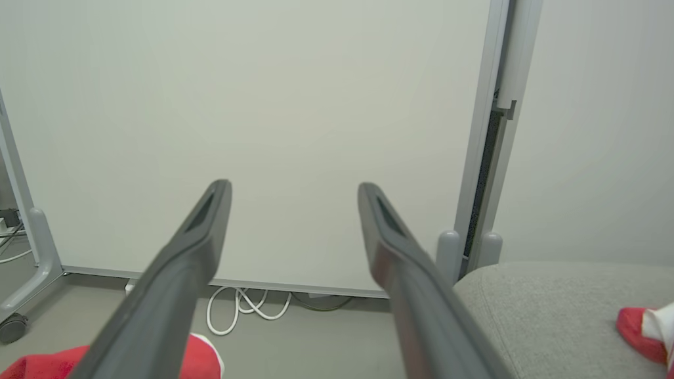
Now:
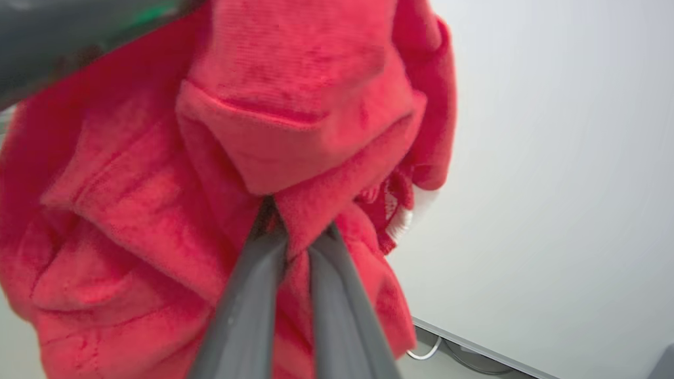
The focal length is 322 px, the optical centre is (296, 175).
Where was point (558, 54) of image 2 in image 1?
[325, 14]
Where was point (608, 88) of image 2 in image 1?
[367, 37]
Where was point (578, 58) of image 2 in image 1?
[340, 15]
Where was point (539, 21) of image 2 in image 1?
out of view
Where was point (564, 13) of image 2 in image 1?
out of view
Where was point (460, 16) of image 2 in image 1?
out of view
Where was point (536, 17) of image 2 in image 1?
out of view
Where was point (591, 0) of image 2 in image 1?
out of view
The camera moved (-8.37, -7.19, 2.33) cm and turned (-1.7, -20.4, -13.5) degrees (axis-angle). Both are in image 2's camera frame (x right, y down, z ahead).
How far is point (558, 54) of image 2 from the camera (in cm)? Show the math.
In image 1: (325, 14)
Lens distortion: too large to triangulate
Depth by eye ≈ 44.7 cm
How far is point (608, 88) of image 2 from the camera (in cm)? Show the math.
In image 1: (367, 37)
Lens distortion: too large to triangulate
Depth by eye ≈ 42.8 cm
